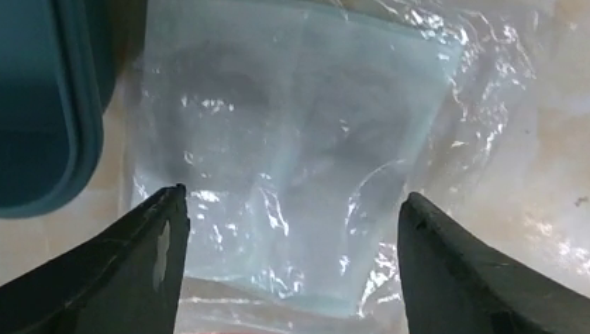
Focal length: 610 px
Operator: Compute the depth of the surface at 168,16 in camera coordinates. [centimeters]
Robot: 12.9 cm.
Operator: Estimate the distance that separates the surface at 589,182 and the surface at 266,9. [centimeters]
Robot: 9.1 cm.
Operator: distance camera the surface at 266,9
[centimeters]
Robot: 12.8 cm.
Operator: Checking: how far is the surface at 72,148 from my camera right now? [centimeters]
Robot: 11.4 cm.
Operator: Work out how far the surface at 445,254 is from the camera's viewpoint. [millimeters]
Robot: 104 mm.
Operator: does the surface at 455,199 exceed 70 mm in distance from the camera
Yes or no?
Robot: Yes.
